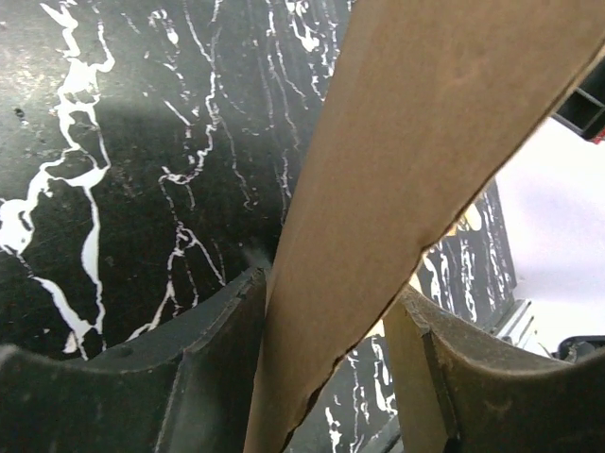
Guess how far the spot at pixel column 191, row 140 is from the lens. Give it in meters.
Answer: 0.227 m
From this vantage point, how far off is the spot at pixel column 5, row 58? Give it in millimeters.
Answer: 166 mm
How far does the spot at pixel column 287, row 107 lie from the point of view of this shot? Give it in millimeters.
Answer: 297 mm
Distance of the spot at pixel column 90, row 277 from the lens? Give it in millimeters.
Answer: 175 mm
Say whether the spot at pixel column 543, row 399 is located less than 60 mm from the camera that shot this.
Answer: yes
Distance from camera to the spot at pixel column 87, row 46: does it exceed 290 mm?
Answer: no
